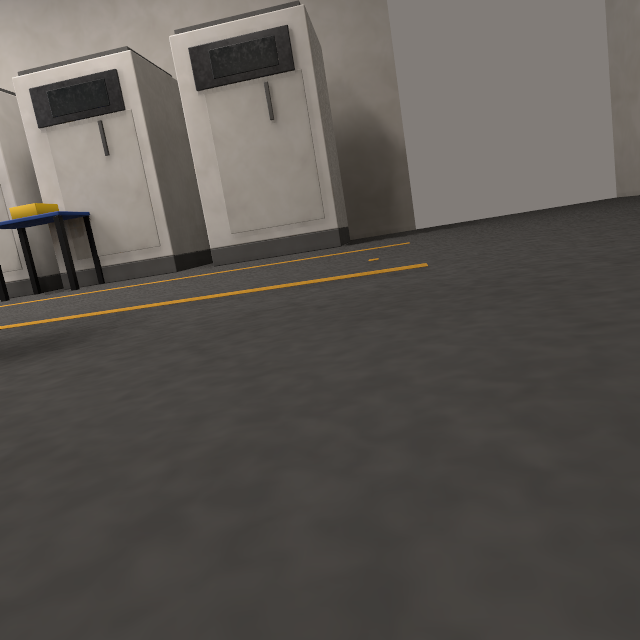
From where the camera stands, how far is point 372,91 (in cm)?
647.3

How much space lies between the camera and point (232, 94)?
195.10 inches

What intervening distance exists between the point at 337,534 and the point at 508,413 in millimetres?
227

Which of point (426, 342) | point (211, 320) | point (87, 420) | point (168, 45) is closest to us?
point (87, 420)

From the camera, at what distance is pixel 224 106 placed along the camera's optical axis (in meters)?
4.987

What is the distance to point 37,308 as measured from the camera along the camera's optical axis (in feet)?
10.561

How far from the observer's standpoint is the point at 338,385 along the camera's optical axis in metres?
0.653

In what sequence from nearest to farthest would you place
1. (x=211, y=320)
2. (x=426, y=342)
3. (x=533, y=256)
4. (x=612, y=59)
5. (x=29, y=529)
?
(x=29, y=529) → (x=426, y=342) → (x=211, y=320) → (x=533, y=256) → (x=612, y=59)

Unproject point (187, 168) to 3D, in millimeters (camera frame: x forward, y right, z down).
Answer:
(6182, -1598, -1827)

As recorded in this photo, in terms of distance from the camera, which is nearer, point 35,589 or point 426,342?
point 35,589

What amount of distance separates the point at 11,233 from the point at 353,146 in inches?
164.50

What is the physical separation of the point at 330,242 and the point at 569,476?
4838 mm

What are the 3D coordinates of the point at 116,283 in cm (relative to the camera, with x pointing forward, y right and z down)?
(514.4, -204.2, -36.6)

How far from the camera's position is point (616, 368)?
55.3cm

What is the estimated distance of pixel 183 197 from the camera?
19.492 ft

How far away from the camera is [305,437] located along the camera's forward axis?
504 millimetres

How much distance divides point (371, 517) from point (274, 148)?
16.448 ft

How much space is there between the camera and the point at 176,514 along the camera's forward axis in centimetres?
39.7

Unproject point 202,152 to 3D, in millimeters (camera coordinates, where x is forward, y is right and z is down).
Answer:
(5113, -1172, -1671)

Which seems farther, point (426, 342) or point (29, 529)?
point (426, 342)

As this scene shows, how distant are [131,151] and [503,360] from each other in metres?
5.440

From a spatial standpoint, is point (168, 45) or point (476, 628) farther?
point (168, 45)

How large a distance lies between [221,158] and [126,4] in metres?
3.334
